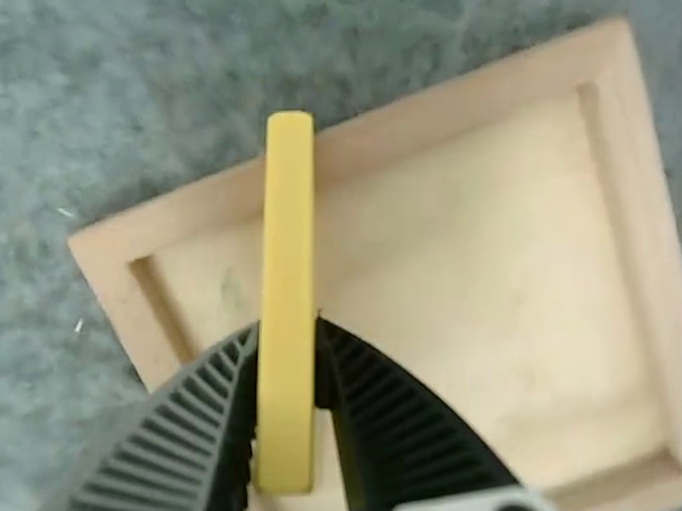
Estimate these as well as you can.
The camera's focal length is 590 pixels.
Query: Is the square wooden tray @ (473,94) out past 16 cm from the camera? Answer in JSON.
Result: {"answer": false}
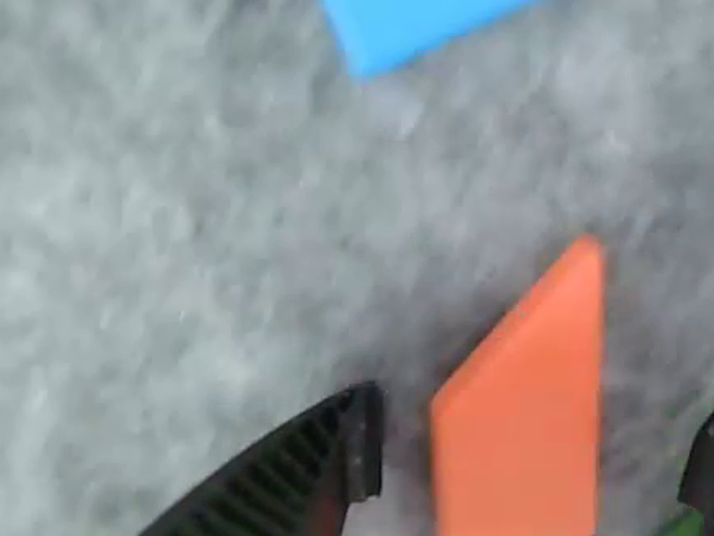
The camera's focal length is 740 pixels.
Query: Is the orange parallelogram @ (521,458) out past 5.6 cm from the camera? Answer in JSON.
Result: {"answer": true}
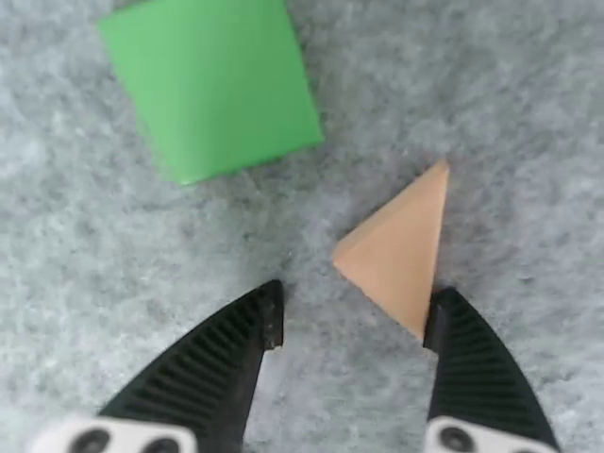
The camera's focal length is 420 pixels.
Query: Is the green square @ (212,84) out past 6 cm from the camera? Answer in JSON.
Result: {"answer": true}
